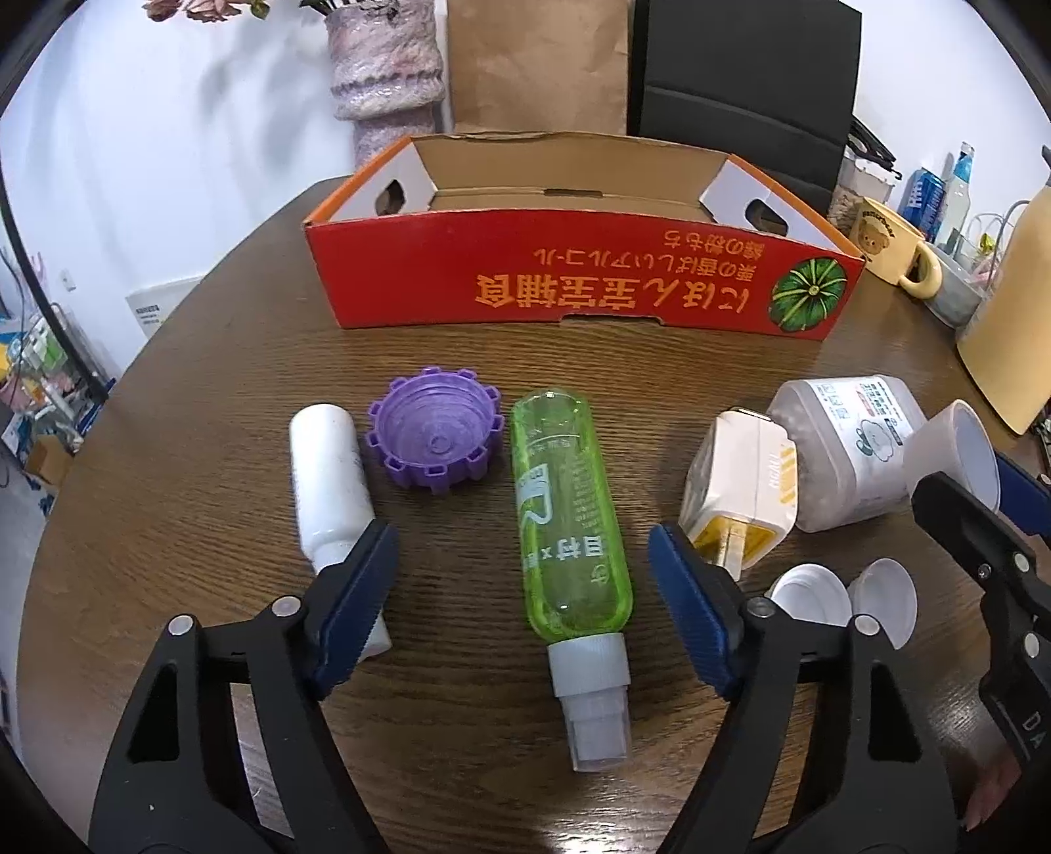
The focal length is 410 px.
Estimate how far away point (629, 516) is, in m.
0.148
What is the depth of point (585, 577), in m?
0.105
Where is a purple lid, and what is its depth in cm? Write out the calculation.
Location: (435, 431)
Endpoints: (372, 423), (501, 436)
Size in pixels = √((501 - 372)² + (436 - 423)²) = 130 px
Physical size ≈ 5.1 cm
Depth = focal length × physical size / size in pixels = 410 × 5.1 / 130 = 16.1 cm
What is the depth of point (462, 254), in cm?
18.3
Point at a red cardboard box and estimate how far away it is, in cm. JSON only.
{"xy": [487, 226], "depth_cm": 17.1}
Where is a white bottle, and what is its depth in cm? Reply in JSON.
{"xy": [334, 505], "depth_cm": 12.2}
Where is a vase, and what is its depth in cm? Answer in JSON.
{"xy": [381, 90], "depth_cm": 29.6}
